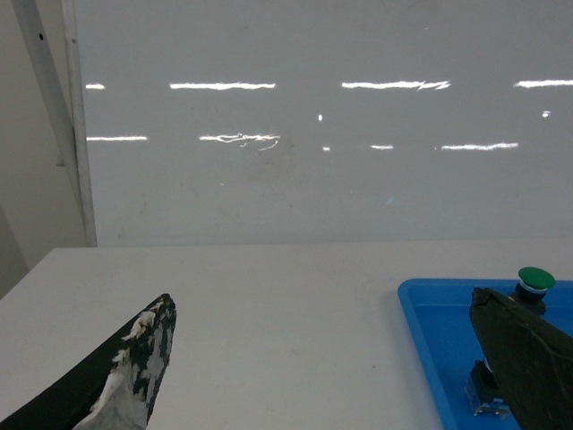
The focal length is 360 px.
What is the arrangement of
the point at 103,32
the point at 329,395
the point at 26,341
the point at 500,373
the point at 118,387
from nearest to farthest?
the point at 118,387, the point at 500,373, the point at 329,395, the point at 26,341, the point at 103,32

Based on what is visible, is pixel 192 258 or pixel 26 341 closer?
pixel 26 341

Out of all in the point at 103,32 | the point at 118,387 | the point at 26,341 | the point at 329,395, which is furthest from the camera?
the point at 103,32

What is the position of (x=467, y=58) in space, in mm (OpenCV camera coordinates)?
(294, -279, 607)

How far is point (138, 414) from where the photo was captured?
80 millimetres

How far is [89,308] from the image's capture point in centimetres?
50.5

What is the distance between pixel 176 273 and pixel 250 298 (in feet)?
0.445

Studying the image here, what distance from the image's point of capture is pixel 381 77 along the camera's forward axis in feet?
1.998

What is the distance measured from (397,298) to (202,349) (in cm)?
26.7

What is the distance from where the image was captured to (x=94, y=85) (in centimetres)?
59.7

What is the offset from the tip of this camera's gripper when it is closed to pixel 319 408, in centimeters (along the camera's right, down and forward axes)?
(1.7, 16.8, 26.9)

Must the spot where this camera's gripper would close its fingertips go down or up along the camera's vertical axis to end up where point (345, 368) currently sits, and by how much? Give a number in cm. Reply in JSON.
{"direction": "down", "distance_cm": 14.3}

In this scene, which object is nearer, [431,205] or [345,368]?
[345,368]

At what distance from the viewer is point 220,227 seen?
0.659m

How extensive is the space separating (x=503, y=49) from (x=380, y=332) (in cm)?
52.1

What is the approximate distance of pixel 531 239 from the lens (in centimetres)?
63.1

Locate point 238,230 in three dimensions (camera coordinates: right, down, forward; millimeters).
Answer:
(-102, 14, 661)

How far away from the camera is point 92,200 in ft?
2.097

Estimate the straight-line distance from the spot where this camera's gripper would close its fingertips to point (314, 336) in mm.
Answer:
371

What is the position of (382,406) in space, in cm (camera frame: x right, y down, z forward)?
(9.1, 18.8, 36.7)

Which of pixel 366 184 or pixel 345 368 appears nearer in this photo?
pixel 345 368

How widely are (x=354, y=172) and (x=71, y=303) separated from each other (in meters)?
0.492

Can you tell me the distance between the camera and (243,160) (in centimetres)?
63.3

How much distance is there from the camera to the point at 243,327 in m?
0.467

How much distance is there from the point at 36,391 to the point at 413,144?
0.637 m

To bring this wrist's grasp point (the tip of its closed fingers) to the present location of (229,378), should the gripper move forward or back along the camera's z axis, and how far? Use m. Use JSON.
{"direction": "forward", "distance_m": 0.302}

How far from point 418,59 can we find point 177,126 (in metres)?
0.424
